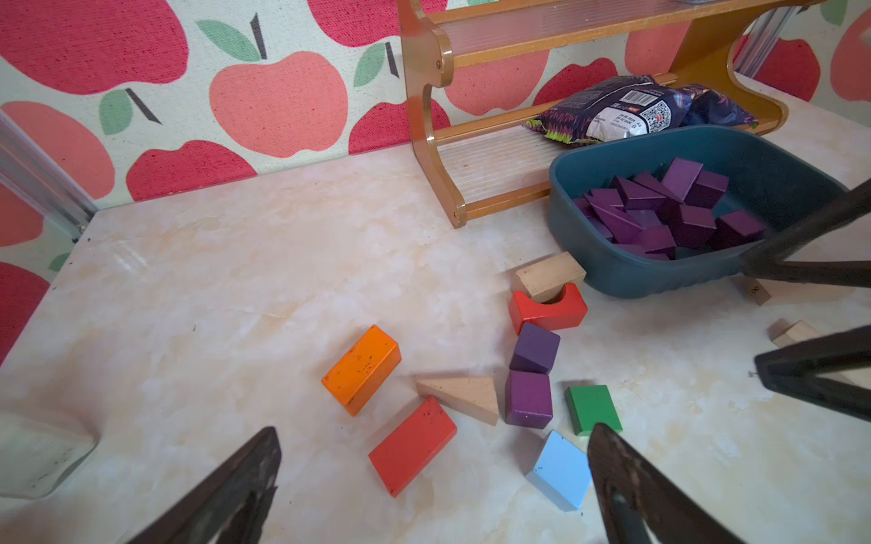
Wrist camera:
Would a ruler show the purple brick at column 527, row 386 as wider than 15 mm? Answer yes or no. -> Yes
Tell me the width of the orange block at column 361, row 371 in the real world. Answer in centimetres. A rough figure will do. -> Approx. 4 cm
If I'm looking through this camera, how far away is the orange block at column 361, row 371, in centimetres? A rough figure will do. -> Approx. 24 cm
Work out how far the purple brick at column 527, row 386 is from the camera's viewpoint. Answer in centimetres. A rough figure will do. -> Approx. 22 cm
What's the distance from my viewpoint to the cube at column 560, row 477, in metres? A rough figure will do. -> Approx. 0.19 m
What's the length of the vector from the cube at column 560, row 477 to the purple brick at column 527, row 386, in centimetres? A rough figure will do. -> Approx. 5 cm
